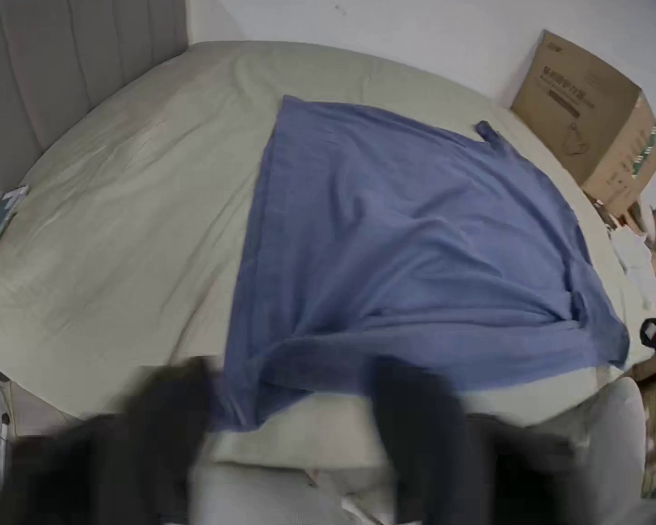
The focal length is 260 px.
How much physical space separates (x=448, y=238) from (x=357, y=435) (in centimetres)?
20.3

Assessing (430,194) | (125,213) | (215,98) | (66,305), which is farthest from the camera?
(215,98)

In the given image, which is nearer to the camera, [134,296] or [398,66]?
[134,296]

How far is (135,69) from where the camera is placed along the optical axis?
16.54 inches

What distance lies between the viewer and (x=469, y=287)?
9.31 inches

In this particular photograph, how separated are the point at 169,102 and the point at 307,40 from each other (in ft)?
2.43

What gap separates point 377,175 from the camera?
31.7 cm

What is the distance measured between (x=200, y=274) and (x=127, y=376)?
0.334 ft

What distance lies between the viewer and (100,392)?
12.3cm

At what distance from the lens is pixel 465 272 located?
0.802ft

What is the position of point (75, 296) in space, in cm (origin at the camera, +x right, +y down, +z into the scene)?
(-21.7, 3.4, 15.2)

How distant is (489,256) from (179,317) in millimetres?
321

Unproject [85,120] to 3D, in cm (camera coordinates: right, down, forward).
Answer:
(-46.5, -28.0, 30.0)

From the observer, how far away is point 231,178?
10.49 inches

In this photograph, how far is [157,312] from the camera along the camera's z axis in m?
0.17

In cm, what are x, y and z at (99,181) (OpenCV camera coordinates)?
(-28.0, -10.0, 22.7)

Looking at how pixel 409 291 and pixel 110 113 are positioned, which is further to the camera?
pixel 110 113

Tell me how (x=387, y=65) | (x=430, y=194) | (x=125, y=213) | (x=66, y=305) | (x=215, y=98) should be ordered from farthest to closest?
(x=387, y=65) → (x=215, y=98) → (x=430, y=194) → (x=125, y=213) → (x=66, y=305)

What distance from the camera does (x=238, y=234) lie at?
227 mm

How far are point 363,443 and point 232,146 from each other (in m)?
0.35

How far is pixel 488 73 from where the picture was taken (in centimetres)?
84.4

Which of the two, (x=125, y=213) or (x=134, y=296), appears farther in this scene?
(x=125, y=213)

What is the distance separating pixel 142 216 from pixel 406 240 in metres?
0.27
